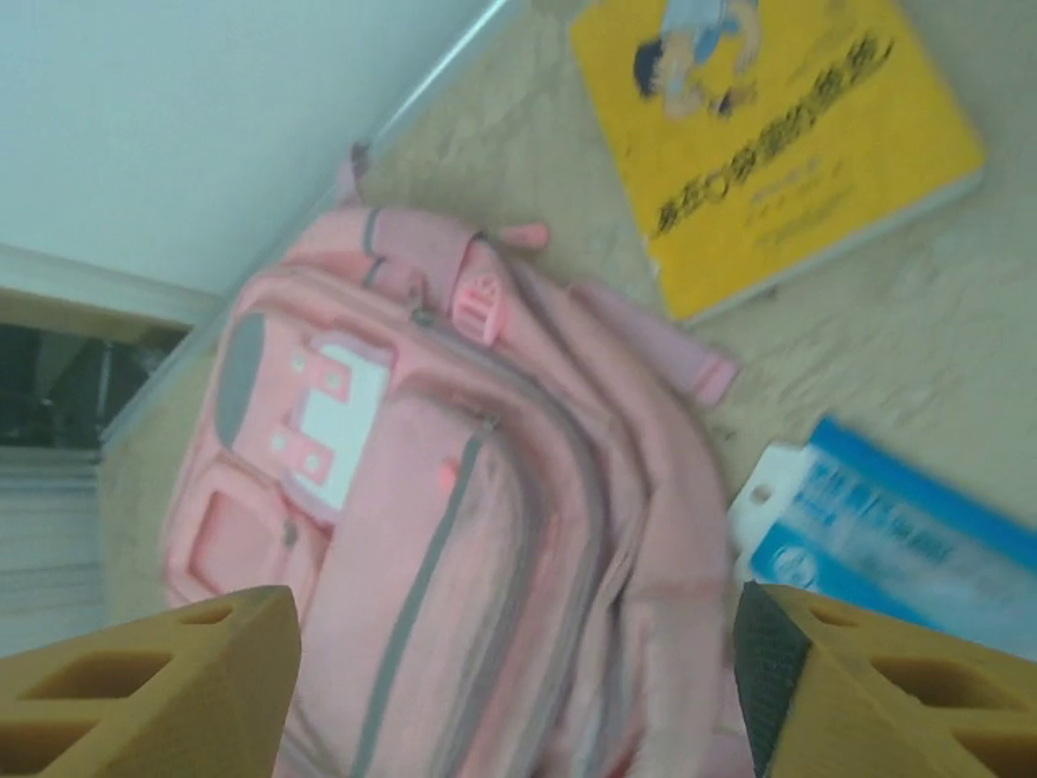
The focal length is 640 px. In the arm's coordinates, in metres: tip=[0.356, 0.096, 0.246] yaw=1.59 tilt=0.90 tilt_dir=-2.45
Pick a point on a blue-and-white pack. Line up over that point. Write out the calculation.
Blue-and-white pack: pixel (840, 522)
Spot straight below the gripper: (855, 546)
Gap right in the picture ≈ -0.006 m
Gap up in the picture ≈ 0.010 m
Picture right, in the arm's axes = (cos(yaw), sin(yaw)) = (cos(1.59), sin(1.59)) = (-0.019, 1.000)
Picture up, in the arm's axes = (-sin(yaw), cos(yaw)) = (-1.000, -0.019)
Move = gap right × picture right + gap up × picture up = -0.006 × (-0.019, 1.000) + 0.010 × (-1.000, -0.019) = (-0.010, -0.006) m
New position = tip + move = (0.356, 0.096) + (-0.010, -0.006) = (0.346, 0.090) m
Length of the move = √((-0.010)² + (-0.006)²) = 0.012 m
Lined up already (within 0.02 m)? 0.012 < 0.02, so yes
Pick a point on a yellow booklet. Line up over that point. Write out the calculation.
Yellow booklet: pixel (780, 130)
Spot straight below the gripper: (855, 546)
Gap right in the picture ≈ -0.012 m
Gap up in the picture ≈ 0.192 m
Picture right, in the arm's axes = (cos(yaw), sin(yaw)) = (cos(1.59), sin(1.59)) = (-0.019, 1.000)
Picture up, in the arm's axes = (-sin(yaw), cos(yaw)) = (-1.000, -0.019)
Move = gap right × picture right + gap up × picture up = -0.012 × (-0.019, 1.000) + 0.192 × (-1.000, -0.019) = (-0.192, -0.016) m
New position = tip + move = (0.356, 0.096) + (-0.192, -0.016) = (0.164, 0.080) m
Length of the move = √((-0.192)² + (-0.016)²) = 0.193 m
Lined up already (within 0.02 m)? 0.193 ≥ 0.02, so no
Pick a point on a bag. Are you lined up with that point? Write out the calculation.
Bag: pixel (433, 446)
Spot straight below the gripper: (855, 546)
Gap right in the picture ≈ -0.192 m
Gap up in the picture ≈ 0.049 m
Picture right, in the arm's axes = (cos(yaw), sin(yaw)) = (cos(1.59), sin(1.59)) = (-0.019, 1.000)
Picture up, in the arm's axes = (-sin(yaw), cos(yaw)) = (-1.000, -0.019)
Move = gap right × picture right + gap up × picture up = -0.192 × (-0.019, 1.000) + 0.049 × (-1.000, -0.019) = (-0.045, -0.193) m
New position = tip + move = (0.356, 0.096) + (-0.045, -0.193) = (0.311, -0.097) m
Length of the move = √((-0.045)² + (-0.193)²) = 0.198 m
Lined up (within 0.02 m)? 0.198 ≥ 0.02, so no
